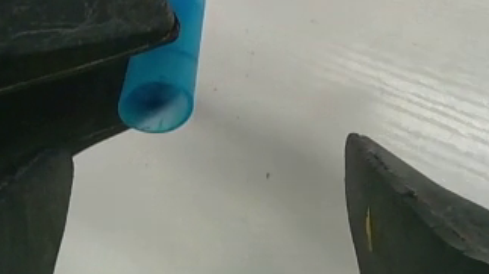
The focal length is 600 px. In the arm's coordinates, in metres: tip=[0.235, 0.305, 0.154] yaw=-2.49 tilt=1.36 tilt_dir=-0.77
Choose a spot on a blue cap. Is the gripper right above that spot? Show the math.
Blue cap: pixel (161, 76)
Going straight down, the gripper lands at: (206, 154)
Error right in the picture ≈ 0.006 m (measured in the arm's xy plane; from this camera angle, the point appears left of the landing spot)
Error up in the picture ≈ 0.011 m
Picture right, in the arm's axes = (cos(yaw), sin(yaw)) = (cos(-2.49), sin(-2.49)) = (-0.795, -0.606)
Picture up, in the arm's axes = (-sin(yaw), cos(yaw)) = (0.606, -0.795)
Move = error right × picture right + error up × picture up = 0.006 × (-0.795, -0.606) + 0.011 × (0.606, -0.795) = (0.002, -0.012) m
Target = tip + move = (0.235, 0.305) + (0.002, -0.012) = (0.237, 0.293) m
Distance to move = √(0.002² + (-0.012)²) = 0.012 m
Lined up (within 0.02 m)? 0.012 < 0.02, so yes
